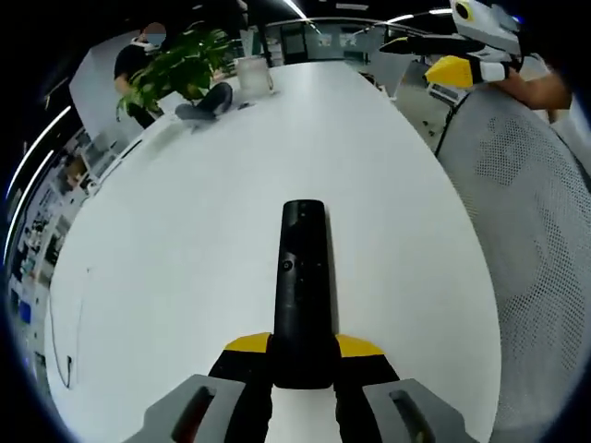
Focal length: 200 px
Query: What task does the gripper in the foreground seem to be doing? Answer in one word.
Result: Grasping
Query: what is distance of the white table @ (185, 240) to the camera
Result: 19.0 centimeters
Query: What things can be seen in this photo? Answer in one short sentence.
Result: A white table, a black handheld object, gripper fingers with yellow parts, a leafy plant, a grey mesh chair back and people are in view.
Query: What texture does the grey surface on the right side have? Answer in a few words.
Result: A mesh with small holes
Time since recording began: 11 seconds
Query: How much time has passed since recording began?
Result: 11 seconds
